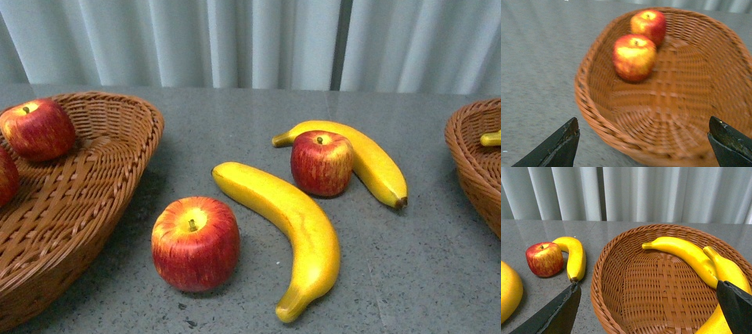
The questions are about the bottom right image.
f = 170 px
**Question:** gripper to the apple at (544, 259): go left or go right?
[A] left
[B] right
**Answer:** [A] left

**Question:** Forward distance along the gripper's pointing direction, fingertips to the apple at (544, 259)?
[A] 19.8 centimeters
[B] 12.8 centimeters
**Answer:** [A] 19.8 centimeters

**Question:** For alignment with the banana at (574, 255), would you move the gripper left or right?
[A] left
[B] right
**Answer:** [A] left

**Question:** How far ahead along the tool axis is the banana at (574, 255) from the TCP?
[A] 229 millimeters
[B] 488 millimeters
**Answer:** [A] 229 millimeters

